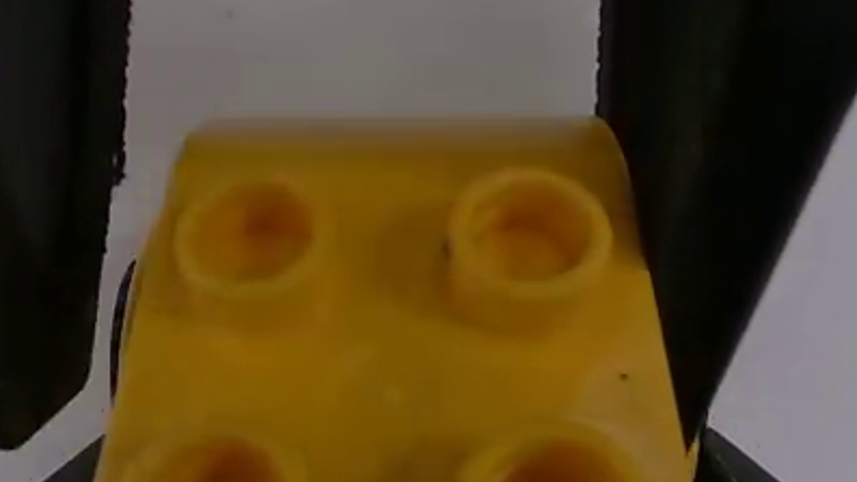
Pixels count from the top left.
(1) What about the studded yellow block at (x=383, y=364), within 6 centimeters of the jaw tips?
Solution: Yes
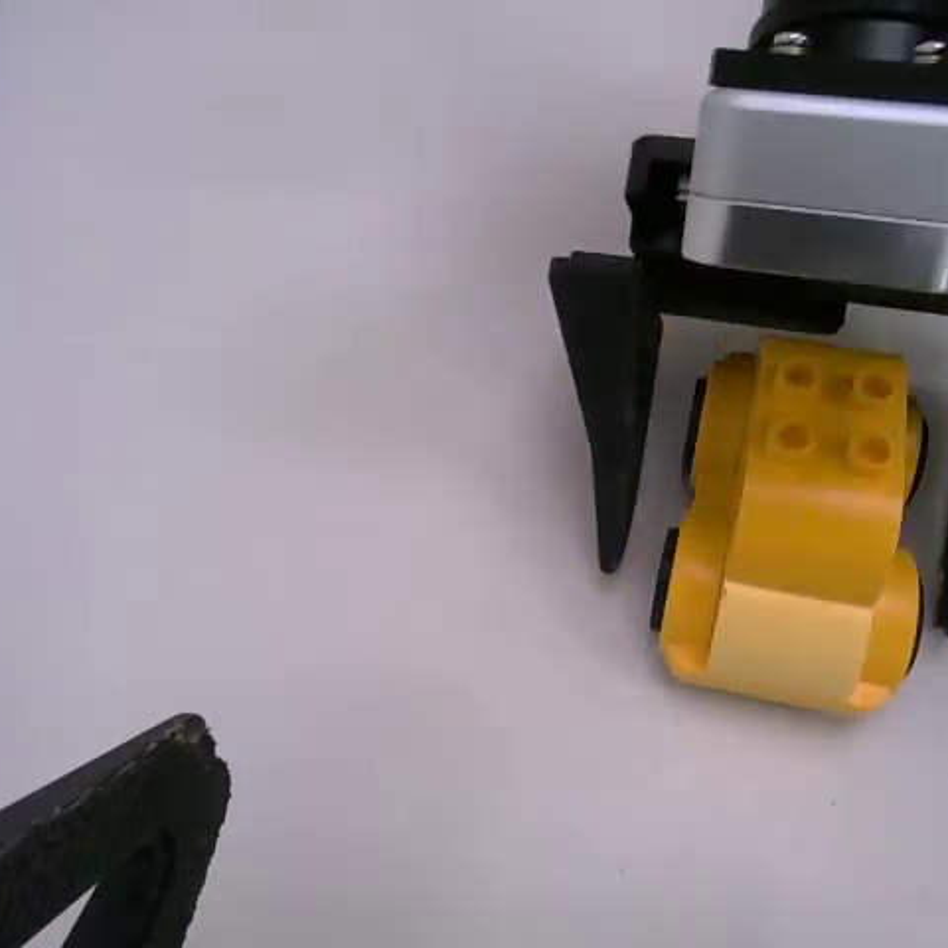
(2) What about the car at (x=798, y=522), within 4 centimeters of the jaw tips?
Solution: No
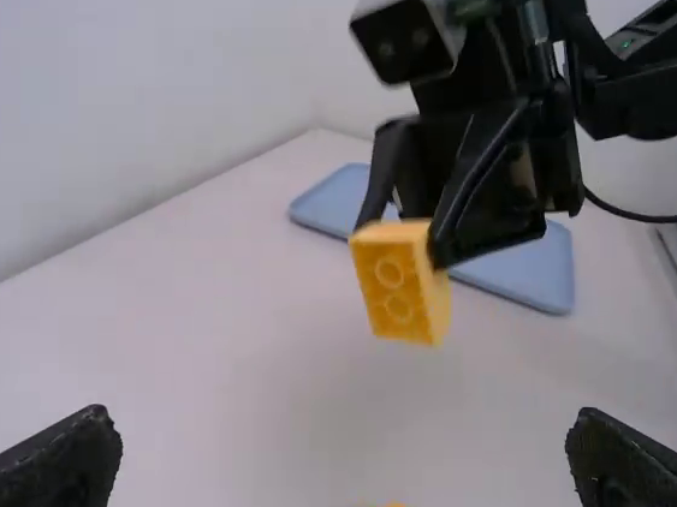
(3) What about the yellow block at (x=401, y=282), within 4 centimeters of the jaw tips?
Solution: No
